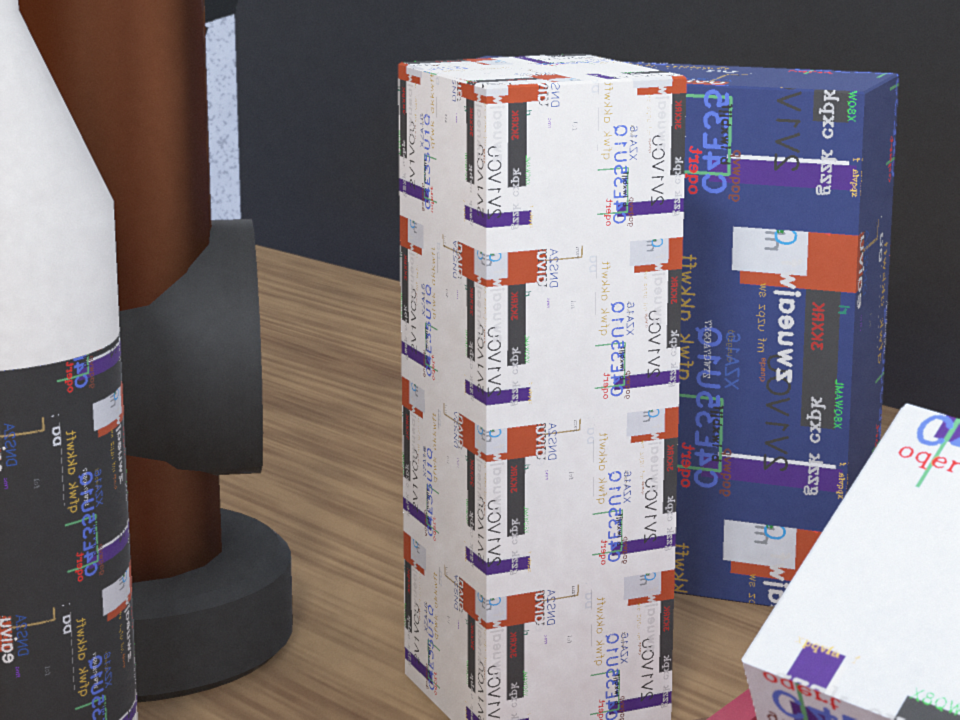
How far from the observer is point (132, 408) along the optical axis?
0.668 metres

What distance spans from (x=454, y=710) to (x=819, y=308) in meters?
0.198

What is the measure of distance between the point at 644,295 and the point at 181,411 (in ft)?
0.527

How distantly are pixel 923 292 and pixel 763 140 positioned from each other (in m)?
0.429

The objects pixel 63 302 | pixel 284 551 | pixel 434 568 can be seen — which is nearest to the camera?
pixel 63 302

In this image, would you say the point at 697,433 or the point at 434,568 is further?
the point at 697,433

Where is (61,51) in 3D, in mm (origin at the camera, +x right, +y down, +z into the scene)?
(-130, -96, 630)

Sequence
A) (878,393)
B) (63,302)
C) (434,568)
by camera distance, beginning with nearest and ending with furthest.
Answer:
(63,302), (434,568), (878,393)

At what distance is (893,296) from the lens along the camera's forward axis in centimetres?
114.2

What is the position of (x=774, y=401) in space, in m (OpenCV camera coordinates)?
(0.108, 0.015, 0.745)

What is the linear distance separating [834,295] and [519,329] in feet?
0.542

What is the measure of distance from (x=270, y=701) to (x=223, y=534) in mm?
80

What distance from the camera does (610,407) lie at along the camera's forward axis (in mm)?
628

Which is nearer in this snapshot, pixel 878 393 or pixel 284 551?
pixel 284 551

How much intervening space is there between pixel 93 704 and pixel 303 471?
379 millimetres

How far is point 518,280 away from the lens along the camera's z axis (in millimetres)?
605

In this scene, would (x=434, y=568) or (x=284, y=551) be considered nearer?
(x=434, y=568)

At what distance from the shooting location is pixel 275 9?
1.542 m

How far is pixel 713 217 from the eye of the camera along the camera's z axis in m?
0.737

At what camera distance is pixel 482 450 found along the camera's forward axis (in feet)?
2.024

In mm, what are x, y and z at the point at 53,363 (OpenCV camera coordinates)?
(-110, 1, 523)

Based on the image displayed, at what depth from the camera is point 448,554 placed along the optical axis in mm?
652

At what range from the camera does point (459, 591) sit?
2.120 ft
